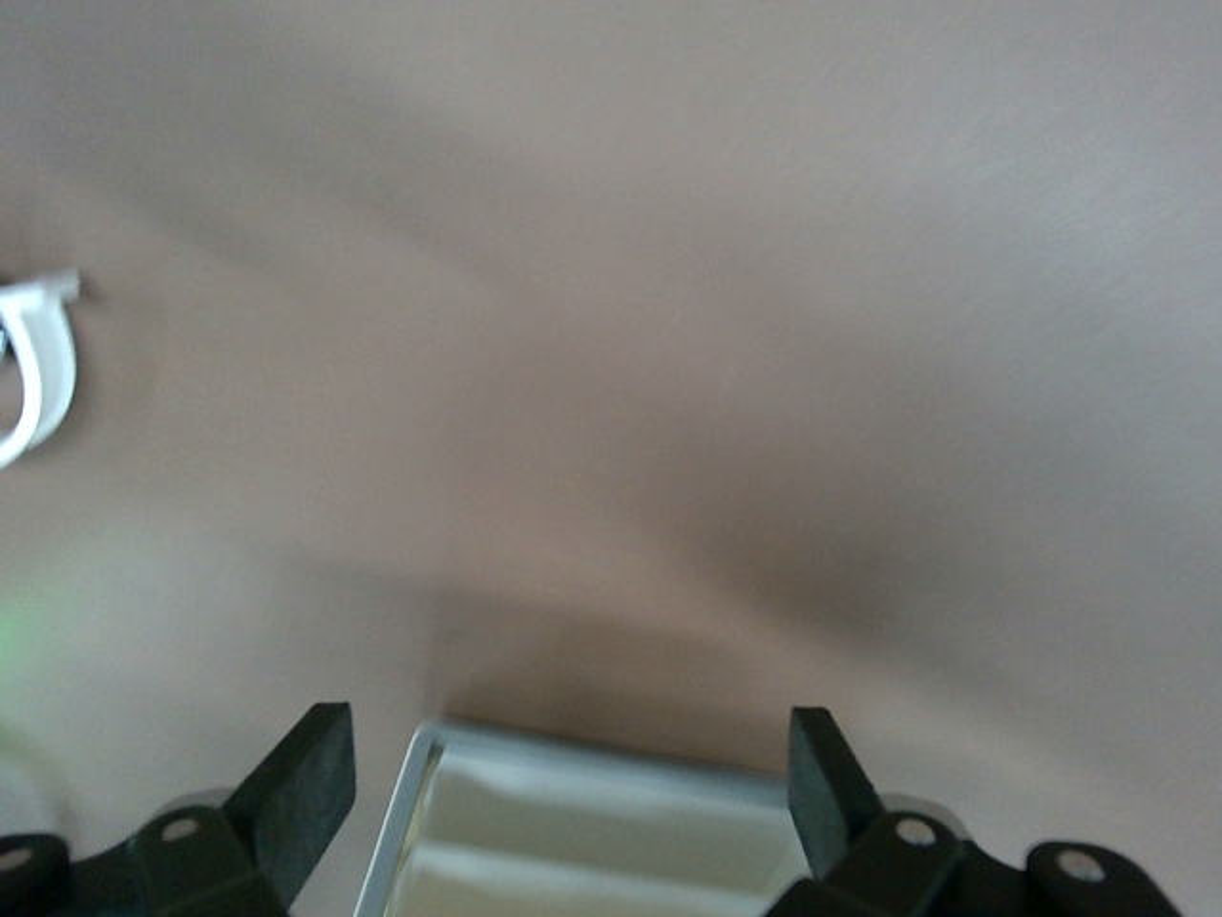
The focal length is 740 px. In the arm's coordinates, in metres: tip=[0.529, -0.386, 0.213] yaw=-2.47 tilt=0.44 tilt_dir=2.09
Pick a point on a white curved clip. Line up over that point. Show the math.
White curved clip: pixel (35, 329)
Where the gripper would land: (623, 370)
Error right in the picture ≈ -0.274 m
Error up in the picture ≈ 0.025 m
Picture right, in the arm's axes = (cos(yaw), sin(yaw)) = (cos(-2.47), sin(-2.47)) = (-0.783, -0.622)
Picture up, in the arm's axes = (-sin(yaw), cos(yaw)) = (0.622, -0.783)
Move = error right × picture right + error up × picture up = -0.274 × (-0.783, -0.622) + 0.025 × (0.622, -0.783) = (0.230, 0.151) m
Target = tip + move = (0.529, -0.386) + (0.230, 0.151) = (0.759, -0.235) m
Length of the move = √(0.230² + 0.151²) = 0.275 m
Already lined up (within 0.02 m)? 0.275 ≥ 0.02, so no
